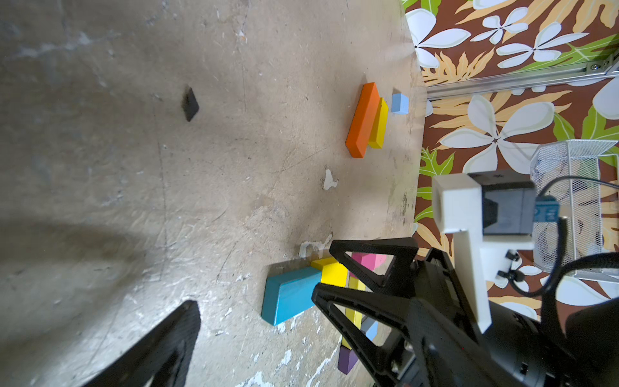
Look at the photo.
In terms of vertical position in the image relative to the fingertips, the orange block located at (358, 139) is further up.
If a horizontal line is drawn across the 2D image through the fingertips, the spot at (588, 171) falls above it.
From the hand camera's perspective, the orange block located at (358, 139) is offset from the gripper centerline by 25 mm up.
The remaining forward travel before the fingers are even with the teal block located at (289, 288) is 56 mm.
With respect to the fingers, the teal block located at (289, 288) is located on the left.
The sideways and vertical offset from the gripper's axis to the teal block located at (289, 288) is 14 mm left and 52 mm down.
